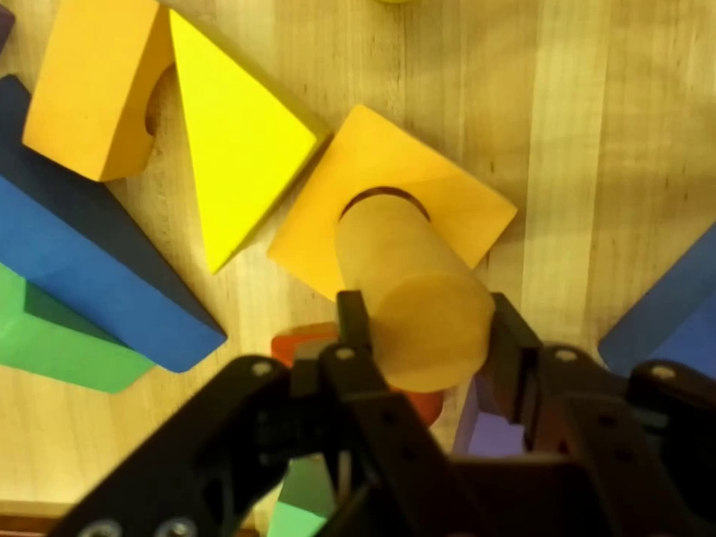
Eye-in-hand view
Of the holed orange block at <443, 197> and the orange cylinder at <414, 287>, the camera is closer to the orange cylinder.
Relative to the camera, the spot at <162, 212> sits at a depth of 0.26 meters.
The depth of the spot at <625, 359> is 0.22 meters.
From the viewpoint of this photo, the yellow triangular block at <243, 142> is 0.21 meters away.
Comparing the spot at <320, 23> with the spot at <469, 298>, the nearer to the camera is the spot at <469, 298>.
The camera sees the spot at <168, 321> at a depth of 0.26 meters.
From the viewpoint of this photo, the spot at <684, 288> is 0.22 meters away.
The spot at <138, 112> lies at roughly 0.22 meters from the camera.
